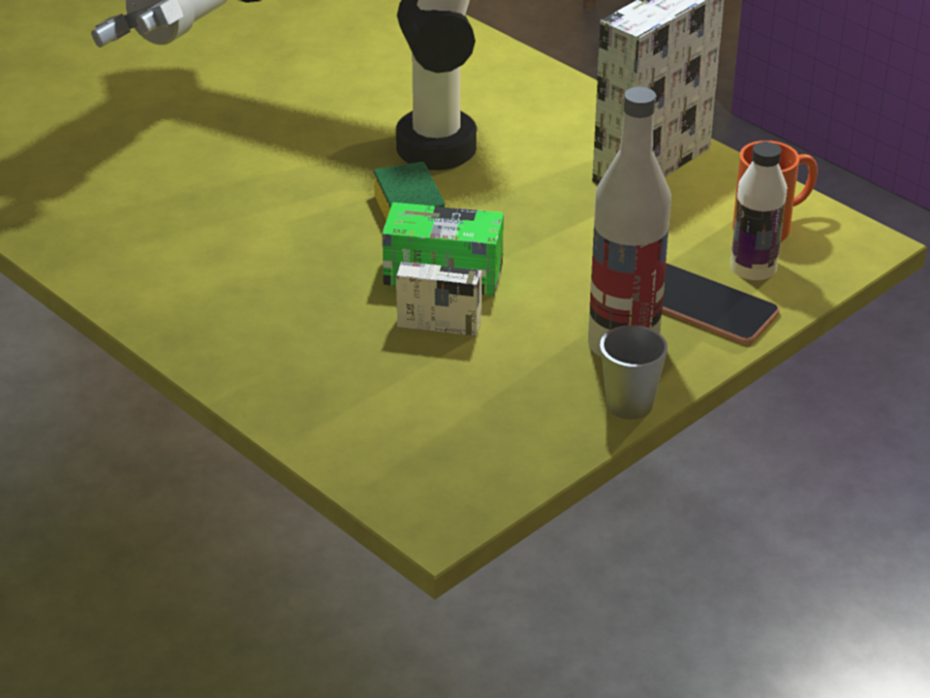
### Could you work out the distance between the box at [444, 240] and the cup at [632, 369] in metres? Just the number.
0.29

### Between the surface at [684, 214] and the bottle at [759, 215], how far is it in metres? Just the number.
0.17

### Estimate the distance between the camera and the box at [444, 240]. [metres] Just the number.
2.12

### How far is the cup at [632, 369] from me, looking through this camera in metres? Just the number.
1.94

### what is distance between the surface at [753, 194] and the surface at [798, 203]
[metres] Just the number.
0.16

### Between the surface at [220, 15] and the surface at [474, 309], which is nearer the lens?
surface at [474, 309]

